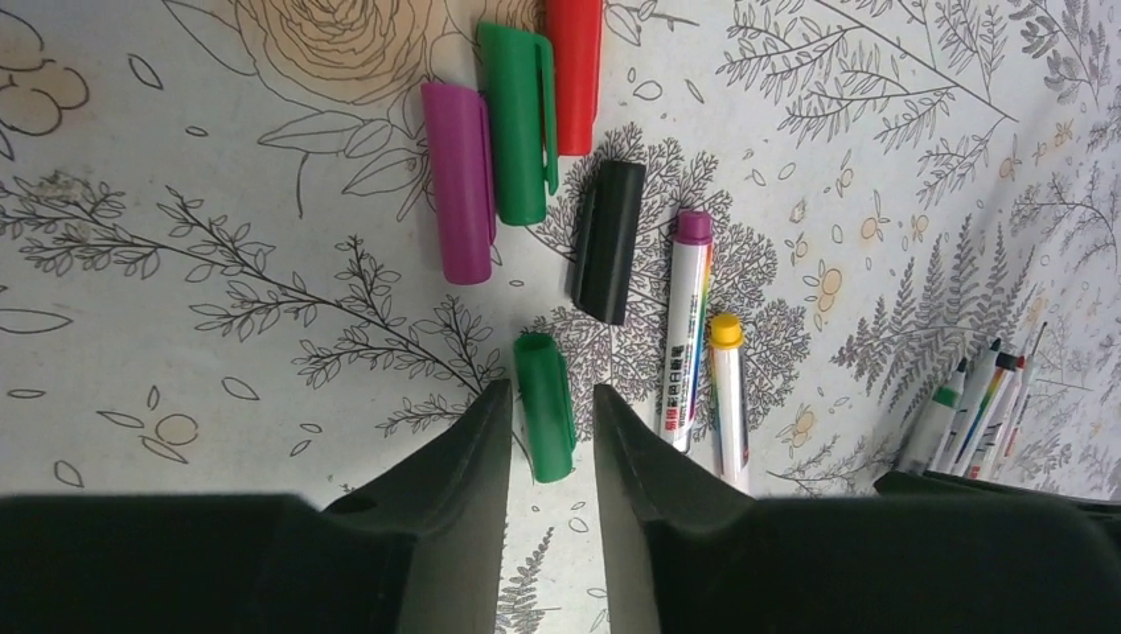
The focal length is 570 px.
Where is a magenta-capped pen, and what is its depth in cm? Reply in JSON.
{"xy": [456, 122], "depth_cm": 11.2}
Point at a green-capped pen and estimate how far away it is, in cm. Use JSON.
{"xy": [516, 49], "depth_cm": 11.3}
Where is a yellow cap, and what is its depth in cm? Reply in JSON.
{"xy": [726, 333], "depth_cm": 17.4}
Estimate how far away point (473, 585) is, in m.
0.082
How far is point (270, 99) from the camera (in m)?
0.104
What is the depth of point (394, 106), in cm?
11.5
